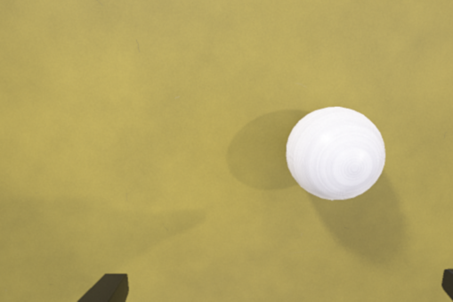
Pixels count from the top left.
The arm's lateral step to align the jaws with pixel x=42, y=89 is 5 in left.
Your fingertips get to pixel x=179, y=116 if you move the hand 2 in left, 2 in up and 3 in forward.
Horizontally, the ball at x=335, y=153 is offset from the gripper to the right.
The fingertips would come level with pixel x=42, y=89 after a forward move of 3 in.
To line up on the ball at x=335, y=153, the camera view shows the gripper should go up.
